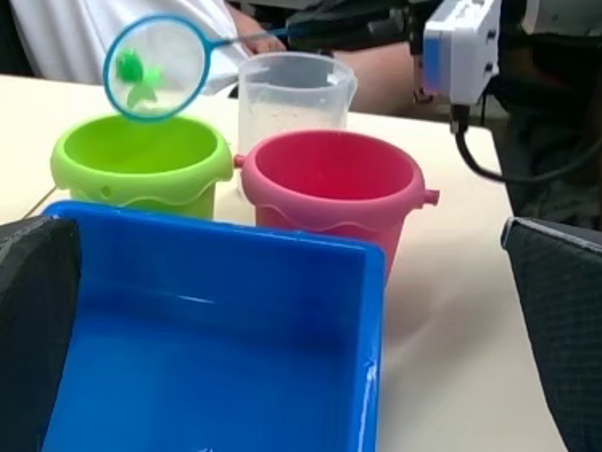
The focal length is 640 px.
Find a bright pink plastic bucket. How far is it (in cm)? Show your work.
Position in the image: (325, 182)
Edge pixels: (250, 154), (405, 216)
Size in the image = √((405 - 250)² + (216 - 154)²) = 167 px
True size ≈ 10.2 cm
Depth = focal length · true size / size in the image = 640 · 10.2 / 167 = 39.1 cm
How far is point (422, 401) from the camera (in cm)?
34.6
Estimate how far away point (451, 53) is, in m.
0.32
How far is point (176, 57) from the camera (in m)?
0.41
